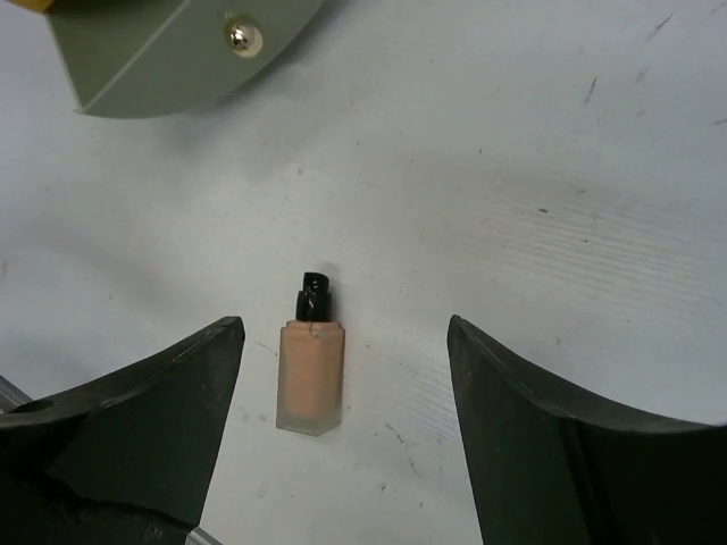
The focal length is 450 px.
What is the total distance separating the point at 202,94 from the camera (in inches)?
11.77

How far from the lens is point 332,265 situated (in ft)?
0.999

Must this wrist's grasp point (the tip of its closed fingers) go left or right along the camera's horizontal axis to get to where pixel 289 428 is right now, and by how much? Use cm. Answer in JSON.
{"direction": "left", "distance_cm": 4.1}

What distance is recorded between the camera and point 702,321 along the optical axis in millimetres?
217

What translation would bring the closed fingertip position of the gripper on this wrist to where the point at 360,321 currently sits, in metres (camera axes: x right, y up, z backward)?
(0.004, -0.011, -0.145)

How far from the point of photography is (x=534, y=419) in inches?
3.05

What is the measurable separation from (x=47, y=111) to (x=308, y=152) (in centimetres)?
32.1

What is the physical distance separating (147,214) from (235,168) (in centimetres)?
10.1

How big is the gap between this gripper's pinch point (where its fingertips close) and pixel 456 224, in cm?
14.5

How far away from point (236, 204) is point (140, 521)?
0.929 feet

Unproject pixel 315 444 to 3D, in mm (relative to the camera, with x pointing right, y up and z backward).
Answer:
(-33, -114, -305)

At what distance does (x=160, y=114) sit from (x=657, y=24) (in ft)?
0.982

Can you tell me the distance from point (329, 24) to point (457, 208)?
16.5 centimetres

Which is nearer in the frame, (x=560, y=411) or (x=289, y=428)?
(x=560, y=411)

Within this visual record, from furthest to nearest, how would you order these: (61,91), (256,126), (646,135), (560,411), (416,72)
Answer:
(61,91) → (256,126) → (416,72) → (646,135) → (560,411)

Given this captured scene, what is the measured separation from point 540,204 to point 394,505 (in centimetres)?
20.4

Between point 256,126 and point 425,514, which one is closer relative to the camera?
point 425,514

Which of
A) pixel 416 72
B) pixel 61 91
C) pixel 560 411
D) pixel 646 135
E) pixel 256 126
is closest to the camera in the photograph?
pixel 560 411

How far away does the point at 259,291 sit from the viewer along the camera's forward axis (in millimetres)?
329

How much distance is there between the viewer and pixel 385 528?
28.2 centimetres

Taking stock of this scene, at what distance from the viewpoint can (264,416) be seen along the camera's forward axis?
0.324 m

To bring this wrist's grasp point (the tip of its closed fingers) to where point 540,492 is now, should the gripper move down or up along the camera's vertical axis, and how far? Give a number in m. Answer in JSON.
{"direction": "down", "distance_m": 0.020}

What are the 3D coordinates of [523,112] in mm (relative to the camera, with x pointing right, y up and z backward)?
(92, 96, -256)

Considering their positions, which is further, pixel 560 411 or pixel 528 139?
pixel 528 139

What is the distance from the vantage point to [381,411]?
286 mm

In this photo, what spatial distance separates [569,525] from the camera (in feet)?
0.225

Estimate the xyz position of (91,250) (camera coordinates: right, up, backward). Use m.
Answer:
(-0.254, 0.027, -0.411)
